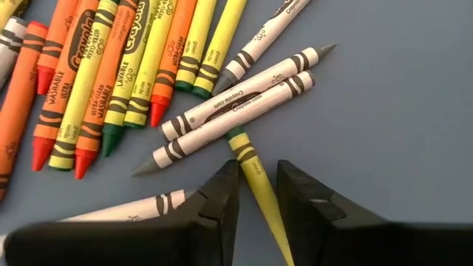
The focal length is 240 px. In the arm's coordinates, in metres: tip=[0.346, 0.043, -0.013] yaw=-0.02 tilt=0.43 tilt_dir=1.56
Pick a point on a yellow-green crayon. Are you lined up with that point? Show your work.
Yellow-green crayon: pixel (250, 164)
Going straight down, the gripper lands at: (260, 172)
Gap right in the picture ≈ -0.004 m
Gap up in the picture ≈ 0.004 m
Picture right, in the arm's axes = (cos(yaw), sin(yaw)) = (cos(-0.02), sin(-0.02)) = (1.000, -0.020)
Picture up, in the arm's axes = (-sin(yaw), cos(yaw)) = (0.020, 1.000)
Move = gap right · picture right + gap up · picture up = -0.004 · (1.000, -0.020) + 0.004 · (0.020, 1.000) = (-0.004, 0.004) m
Target = tip + move = (0.346, 0.043) + (-0.004, 0.004) = (0.342, 0.047) m
Length of the move = √((-0.004)² + 0.004²) = 0.006 m
Lined up (within 0.02 m)? 0.006 < 0.02, so yes
